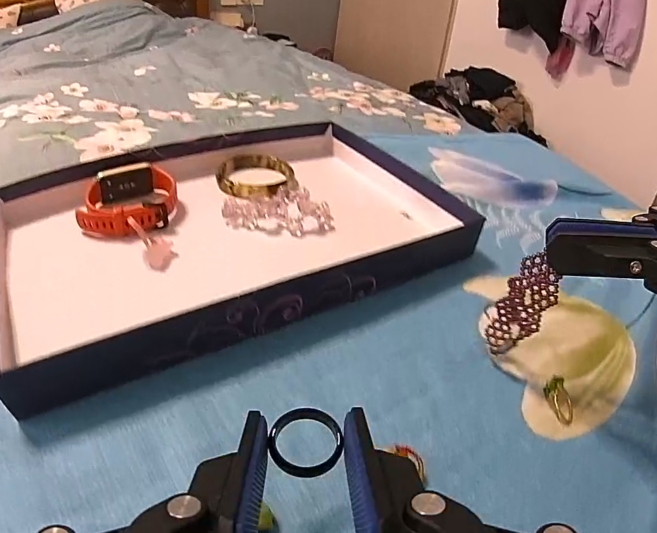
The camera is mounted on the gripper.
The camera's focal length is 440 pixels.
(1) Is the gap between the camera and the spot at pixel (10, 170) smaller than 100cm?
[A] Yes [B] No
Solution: A
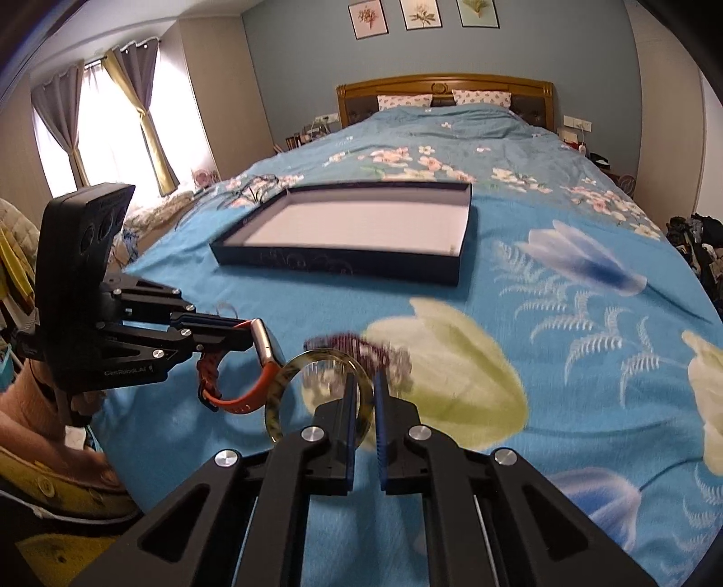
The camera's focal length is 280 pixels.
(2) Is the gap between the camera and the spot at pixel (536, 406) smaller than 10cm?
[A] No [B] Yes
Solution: A
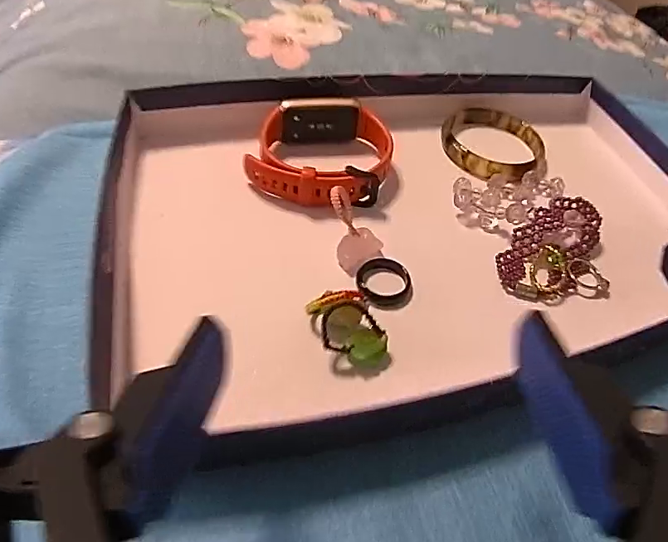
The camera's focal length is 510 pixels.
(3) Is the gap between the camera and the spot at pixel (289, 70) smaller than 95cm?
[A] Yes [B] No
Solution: A
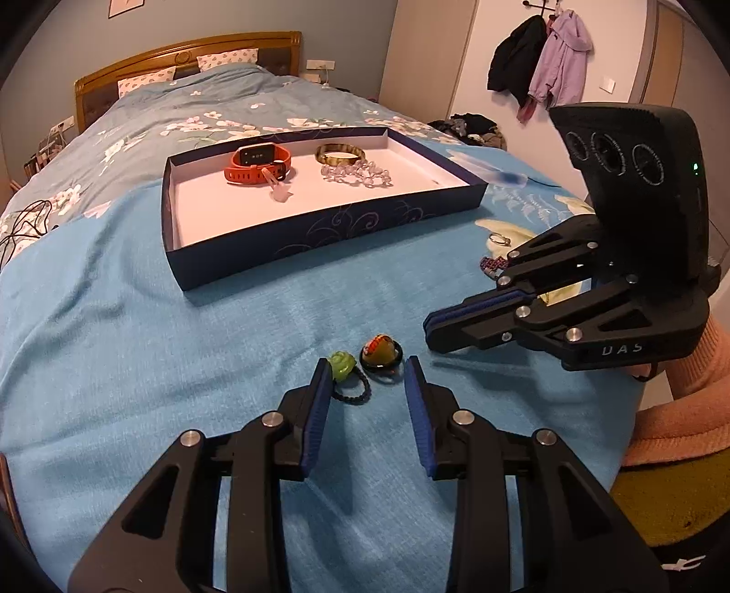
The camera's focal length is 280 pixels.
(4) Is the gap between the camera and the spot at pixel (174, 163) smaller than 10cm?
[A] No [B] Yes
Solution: A
